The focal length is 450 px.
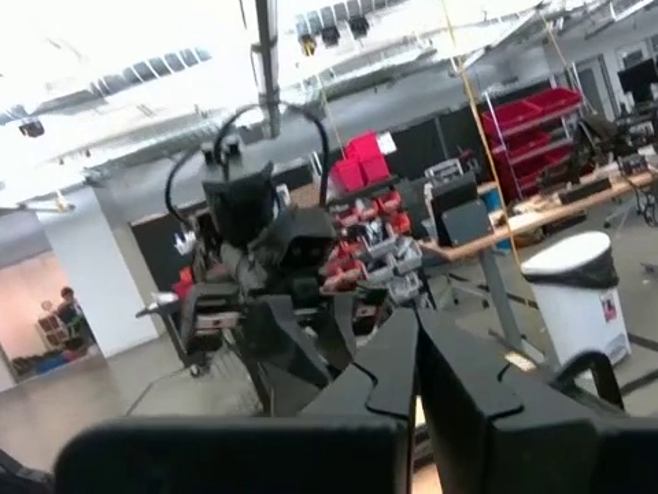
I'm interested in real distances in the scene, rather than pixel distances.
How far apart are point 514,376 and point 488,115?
5.373 metres

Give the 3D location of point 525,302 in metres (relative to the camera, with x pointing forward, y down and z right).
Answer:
(3.035, 0.396, 1.404)

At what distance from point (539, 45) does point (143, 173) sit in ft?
15.434

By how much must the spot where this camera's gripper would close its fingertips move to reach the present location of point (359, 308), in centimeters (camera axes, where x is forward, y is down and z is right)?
(29.9, 3.7, 0.9)

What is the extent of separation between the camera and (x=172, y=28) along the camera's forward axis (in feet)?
11.519

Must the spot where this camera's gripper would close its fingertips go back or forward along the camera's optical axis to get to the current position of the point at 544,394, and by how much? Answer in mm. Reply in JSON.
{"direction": "back", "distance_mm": 47}

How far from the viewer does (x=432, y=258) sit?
236.2cm

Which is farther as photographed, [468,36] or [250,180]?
[468,36]

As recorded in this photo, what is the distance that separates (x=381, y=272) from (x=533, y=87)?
381.8 cm

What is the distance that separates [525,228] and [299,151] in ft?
11.044

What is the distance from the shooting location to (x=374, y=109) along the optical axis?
493.0cm

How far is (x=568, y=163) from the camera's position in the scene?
262.2 cm

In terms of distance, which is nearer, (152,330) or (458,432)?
(458,432)

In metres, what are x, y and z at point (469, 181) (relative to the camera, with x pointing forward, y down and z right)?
(2.207, -0.332, 0.719)

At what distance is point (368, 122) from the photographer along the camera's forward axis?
194.54 inches

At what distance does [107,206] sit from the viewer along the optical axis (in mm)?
5250

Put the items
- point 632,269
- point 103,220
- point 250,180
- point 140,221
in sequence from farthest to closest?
point 103,220, point 140,221, point 632,269, point 250,180

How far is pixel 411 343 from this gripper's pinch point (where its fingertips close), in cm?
2.6

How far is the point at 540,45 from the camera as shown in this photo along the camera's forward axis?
15.651ft

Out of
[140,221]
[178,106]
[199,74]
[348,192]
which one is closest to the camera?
[348,192]

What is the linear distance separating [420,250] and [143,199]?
13.062ft

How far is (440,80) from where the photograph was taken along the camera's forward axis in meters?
4.935

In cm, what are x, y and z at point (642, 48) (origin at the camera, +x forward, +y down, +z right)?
(460.1, -220.9, 348.4)

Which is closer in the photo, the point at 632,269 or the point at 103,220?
the point at 632,269

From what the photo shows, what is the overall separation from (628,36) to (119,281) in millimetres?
6391

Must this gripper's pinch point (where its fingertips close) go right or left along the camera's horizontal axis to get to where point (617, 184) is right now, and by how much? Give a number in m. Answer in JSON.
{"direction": "right", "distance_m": 1.499}

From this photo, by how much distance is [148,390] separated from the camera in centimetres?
426.9
